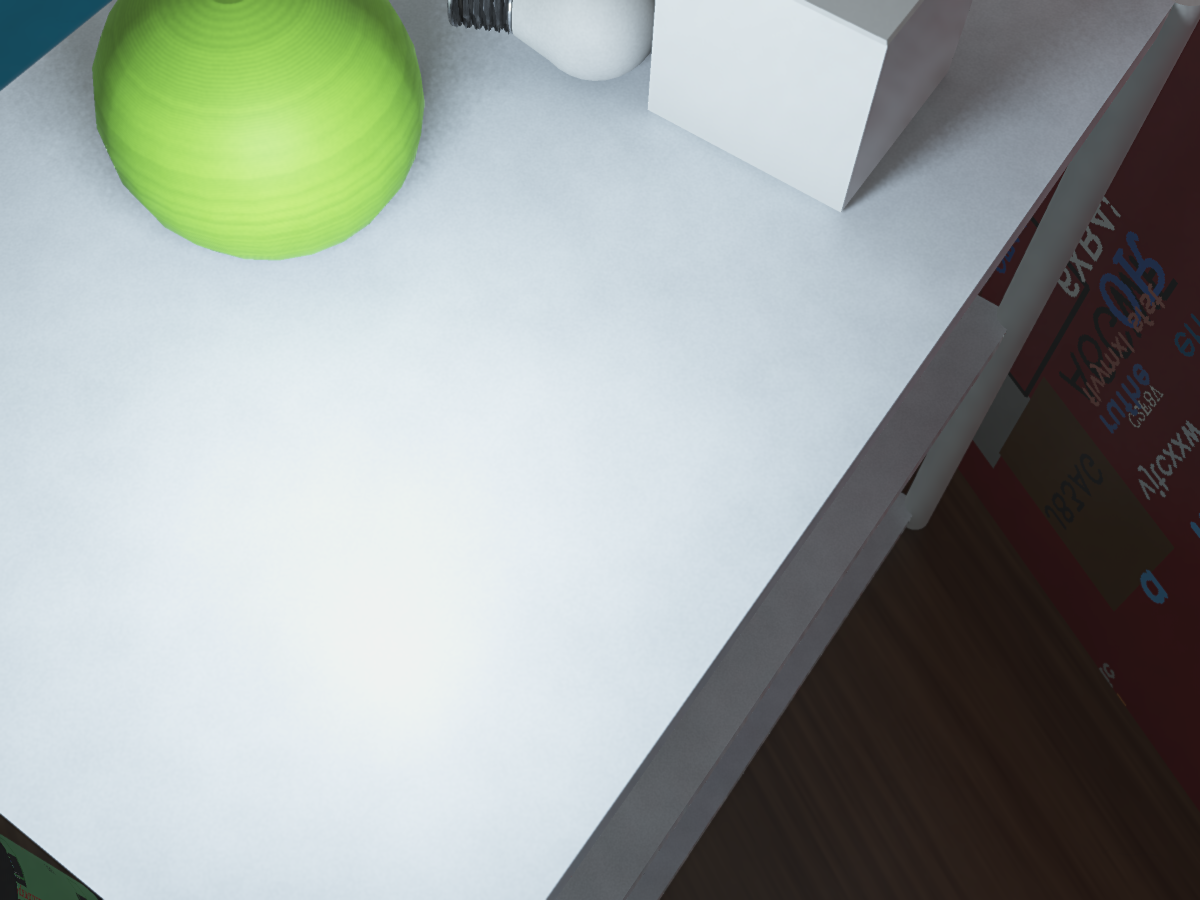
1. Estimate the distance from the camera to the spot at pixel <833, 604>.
about 654 mm
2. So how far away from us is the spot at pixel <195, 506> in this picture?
about 304 mm
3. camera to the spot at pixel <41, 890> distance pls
about 479 mm
